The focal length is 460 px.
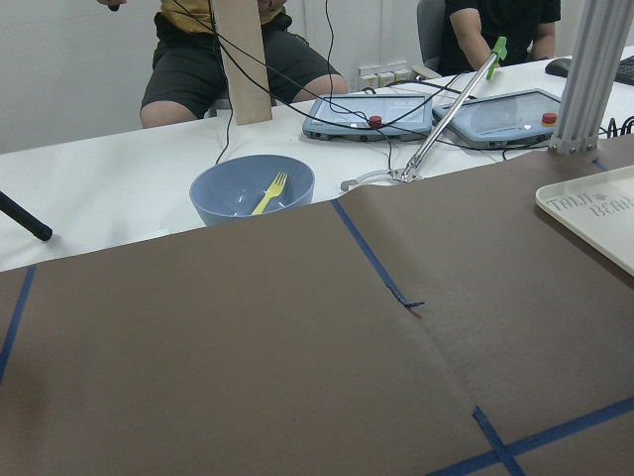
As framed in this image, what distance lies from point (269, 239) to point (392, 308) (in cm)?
19.3

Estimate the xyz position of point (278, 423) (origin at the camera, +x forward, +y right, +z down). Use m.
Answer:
(0.381, -0.032, 0.151)

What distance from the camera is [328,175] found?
3.042 feet

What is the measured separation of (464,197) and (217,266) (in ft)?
1.133

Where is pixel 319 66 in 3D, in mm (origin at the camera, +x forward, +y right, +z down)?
(1359, 6, -512)

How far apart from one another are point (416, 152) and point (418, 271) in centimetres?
45.9

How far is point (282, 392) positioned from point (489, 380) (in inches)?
7.13

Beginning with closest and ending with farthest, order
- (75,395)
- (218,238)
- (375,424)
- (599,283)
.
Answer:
(375,424) → (75,395) → (599,283) → (218,238)

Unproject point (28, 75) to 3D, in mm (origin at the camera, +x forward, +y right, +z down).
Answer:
(2106, -1329, -757)

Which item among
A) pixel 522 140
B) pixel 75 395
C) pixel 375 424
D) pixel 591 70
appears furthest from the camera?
pixel 522 140

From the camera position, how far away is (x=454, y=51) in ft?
5.913

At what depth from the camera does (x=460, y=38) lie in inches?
65.40

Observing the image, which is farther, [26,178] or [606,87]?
[26,178]

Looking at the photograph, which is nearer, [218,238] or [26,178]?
[218,238]

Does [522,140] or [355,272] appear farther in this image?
[522,140]

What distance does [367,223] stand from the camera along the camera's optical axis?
0.602 metres

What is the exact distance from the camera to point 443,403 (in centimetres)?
38.7

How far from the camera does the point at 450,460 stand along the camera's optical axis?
34.7 centimetres

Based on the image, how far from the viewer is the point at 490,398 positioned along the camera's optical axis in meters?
0.387

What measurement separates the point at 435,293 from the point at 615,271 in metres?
0.200

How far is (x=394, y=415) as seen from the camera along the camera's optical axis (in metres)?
0.380

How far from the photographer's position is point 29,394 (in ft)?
1.381

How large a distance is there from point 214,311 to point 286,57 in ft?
3.590
